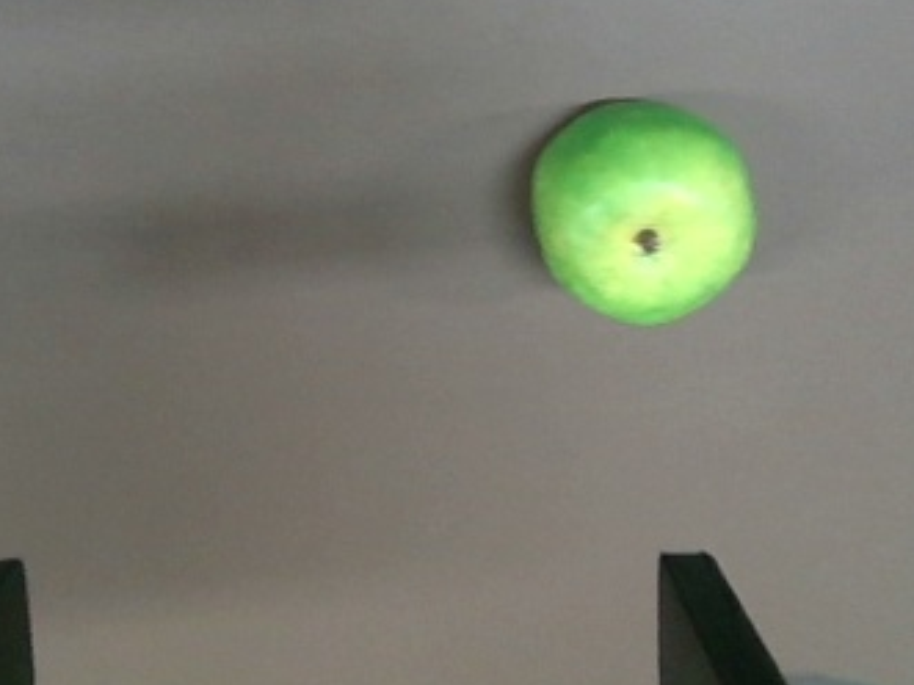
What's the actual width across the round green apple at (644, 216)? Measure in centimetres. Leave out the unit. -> 7.6
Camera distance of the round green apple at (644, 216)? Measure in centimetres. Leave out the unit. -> 36.5
